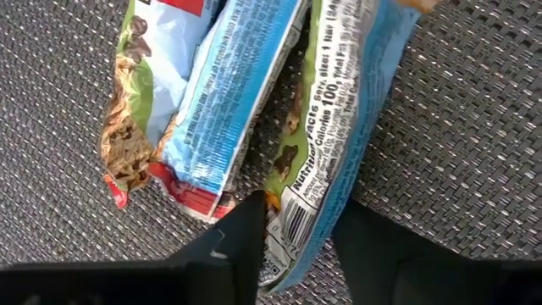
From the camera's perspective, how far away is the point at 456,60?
0.091 m

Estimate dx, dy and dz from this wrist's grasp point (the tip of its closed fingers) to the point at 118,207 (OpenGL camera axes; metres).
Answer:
(-0.085, -0.007, -0.022)

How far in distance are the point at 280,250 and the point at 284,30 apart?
0.223 feet

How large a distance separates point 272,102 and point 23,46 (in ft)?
0.433

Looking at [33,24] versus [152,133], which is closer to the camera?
[152,133]

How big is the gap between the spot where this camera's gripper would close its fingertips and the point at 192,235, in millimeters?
52

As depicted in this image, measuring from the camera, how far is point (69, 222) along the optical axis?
14.1 cm

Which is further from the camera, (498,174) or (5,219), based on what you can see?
(5,219)

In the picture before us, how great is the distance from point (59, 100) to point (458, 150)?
0.176 metres

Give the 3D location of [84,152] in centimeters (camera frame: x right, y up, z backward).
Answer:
(-9.3, 0.1, -13.4)

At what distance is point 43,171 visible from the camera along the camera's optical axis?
142mm

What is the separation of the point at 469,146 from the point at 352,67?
0.057m

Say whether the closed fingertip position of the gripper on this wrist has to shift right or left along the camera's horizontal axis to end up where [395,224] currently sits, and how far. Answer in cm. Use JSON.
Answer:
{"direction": "right", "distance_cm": 2.4}

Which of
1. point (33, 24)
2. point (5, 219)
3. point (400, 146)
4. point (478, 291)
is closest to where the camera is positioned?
point (478, 291)

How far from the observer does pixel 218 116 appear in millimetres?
92

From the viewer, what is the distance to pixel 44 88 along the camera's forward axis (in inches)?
5.32

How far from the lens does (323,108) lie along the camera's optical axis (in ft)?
0.234

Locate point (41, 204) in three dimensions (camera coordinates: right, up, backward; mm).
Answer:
(-124, -26, -145)

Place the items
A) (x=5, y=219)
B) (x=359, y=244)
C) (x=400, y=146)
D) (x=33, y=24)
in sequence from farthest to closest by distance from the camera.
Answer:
(x=5, y=219), (x=33, y=24), (x=400, y=146), (x=359, y=244)

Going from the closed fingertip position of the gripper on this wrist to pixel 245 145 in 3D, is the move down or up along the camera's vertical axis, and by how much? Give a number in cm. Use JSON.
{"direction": "up", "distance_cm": 2.2}

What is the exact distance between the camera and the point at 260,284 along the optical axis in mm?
88

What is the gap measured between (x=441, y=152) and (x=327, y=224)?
0.050 metres

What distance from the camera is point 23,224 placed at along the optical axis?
15.0 cm

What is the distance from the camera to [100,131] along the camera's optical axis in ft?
0.427

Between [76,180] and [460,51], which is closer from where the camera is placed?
[460,51]

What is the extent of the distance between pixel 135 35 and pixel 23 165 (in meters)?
0.108

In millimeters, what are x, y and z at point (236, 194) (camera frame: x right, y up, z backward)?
(-15, -16, -113)
